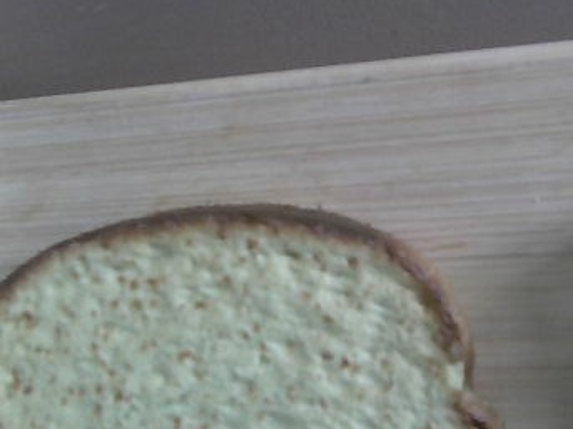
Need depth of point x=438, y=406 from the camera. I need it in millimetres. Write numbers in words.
one hundred forty-six millimetres
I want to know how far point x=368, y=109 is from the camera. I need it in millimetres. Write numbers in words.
one hundred sixty-one millimetres
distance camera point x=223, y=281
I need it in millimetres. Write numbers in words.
one hundred fifty-three millimetres
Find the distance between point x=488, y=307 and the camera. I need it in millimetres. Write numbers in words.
one hundred sixty millimetres
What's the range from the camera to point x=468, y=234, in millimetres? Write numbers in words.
one hundred fifty-nine millimetres
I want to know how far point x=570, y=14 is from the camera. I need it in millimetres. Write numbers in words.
one hundred sixty-three millimetres
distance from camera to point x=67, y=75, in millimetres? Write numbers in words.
one hundred ninety-four millimetres
